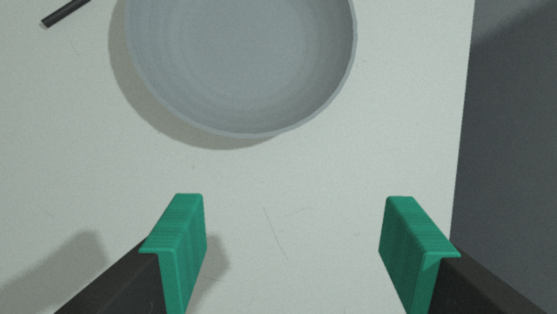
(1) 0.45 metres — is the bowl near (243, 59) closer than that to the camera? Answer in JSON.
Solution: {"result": true}
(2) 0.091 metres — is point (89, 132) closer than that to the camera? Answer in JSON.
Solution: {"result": false}
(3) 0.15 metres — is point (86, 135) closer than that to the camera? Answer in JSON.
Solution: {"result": false}
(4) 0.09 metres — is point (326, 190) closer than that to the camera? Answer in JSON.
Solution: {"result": false}
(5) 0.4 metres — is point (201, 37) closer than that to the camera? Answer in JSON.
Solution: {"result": true}
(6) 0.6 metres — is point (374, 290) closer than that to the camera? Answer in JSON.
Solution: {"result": true}
